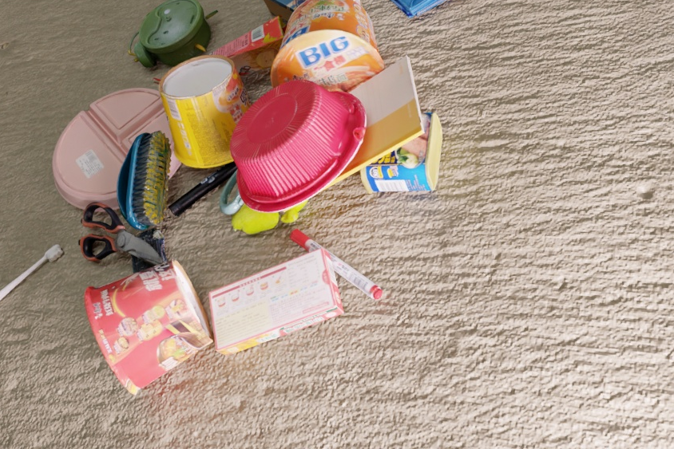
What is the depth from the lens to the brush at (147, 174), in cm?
102.1
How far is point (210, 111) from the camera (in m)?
0.966
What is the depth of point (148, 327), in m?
0.805
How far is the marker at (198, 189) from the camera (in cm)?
101.8
